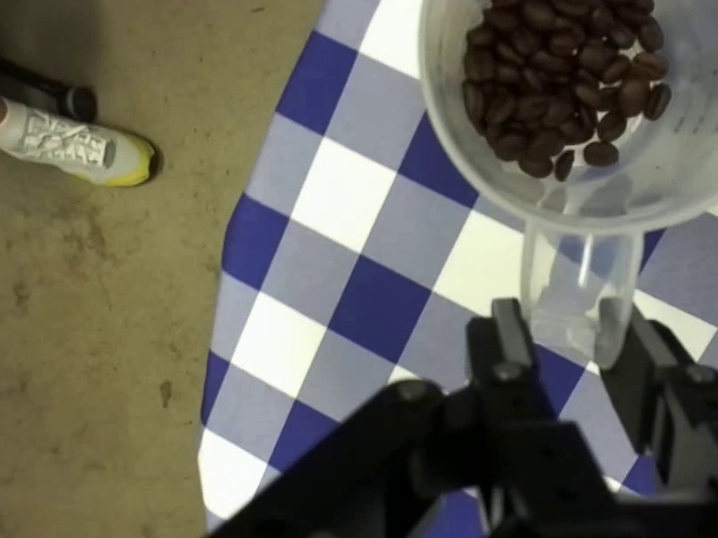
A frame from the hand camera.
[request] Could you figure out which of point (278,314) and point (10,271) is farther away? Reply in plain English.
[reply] Of point (278,314) and point (10,271), the one sitting further away is point (10,271).
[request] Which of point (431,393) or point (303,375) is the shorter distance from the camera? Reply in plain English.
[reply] In this photo, of point (431,393) and point (303,375), the one closer to the camera is point (431,393).
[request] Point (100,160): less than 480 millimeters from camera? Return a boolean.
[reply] False
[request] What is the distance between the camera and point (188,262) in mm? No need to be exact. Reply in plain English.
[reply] Judging by eye, point (188,262) is 1238 millimeters from the camera.
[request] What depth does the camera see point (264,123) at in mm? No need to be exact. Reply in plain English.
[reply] Relative to the camera, point (264,123) sits at a depth of 1146 millimeters.
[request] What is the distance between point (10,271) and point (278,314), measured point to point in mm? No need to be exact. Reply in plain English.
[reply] The distance from point (10,271) to point (278,314) is 1174 millimeters.
